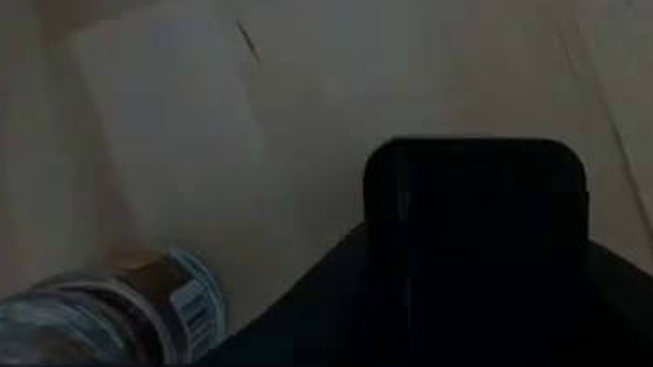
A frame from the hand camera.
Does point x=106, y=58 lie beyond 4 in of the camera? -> Yes.
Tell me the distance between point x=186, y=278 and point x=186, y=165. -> 1.2 in.
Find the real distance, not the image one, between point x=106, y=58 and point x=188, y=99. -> 1.0 in.
